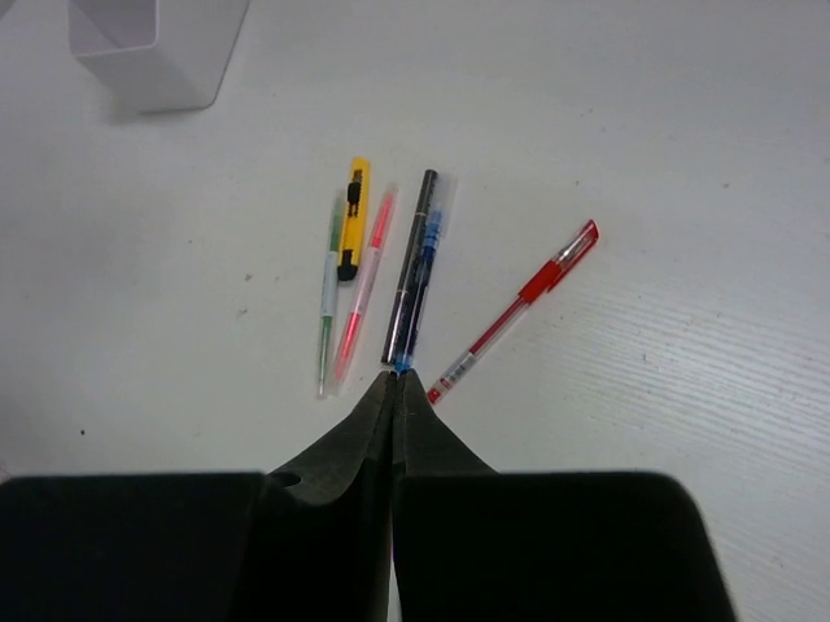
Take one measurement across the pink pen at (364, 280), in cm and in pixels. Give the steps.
Actual span ~ 15.2 cm
Opposite edges: (334, 392), (390, 187)
Span in the image = sqrt((390 - 334)**2 + (392 - 187)**2) = 213 px
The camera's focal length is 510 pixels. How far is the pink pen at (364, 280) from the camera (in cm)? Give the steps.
Depth = focal length * actual span / span in the image = 510 * 15.2 / 213 = 36.4 cm
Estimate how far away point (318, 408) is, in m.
0.33
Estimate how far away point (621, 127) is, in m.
0.34
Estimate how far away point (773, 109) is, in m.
0.31
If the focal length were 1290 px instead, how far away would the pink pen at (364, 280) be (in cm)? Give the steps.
Depth = focal length * actual span / span in the image = 1290 * 15.2 / 213 = 92.1 cm
